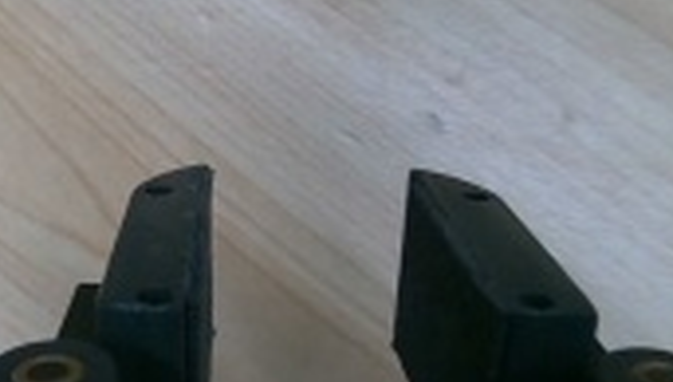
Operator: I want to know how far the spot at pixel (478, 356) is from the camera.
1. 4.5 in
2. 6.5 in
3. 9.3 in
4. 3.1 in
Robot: 4
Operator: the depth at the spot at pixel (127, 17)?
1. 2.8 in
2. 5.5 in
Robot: 2
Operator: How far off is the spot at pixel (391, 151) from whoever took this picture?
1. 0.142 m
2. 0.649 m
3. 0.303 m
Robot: 1
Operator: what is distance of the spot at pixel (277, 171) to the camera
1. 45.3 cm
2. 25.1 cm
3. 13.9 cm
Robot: 3
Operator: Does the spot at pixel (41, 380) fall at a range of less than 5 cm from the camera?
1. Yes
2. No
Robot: 2
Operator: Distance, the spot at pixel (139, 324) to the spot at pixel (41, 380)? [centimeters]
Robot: 0.9 cm.
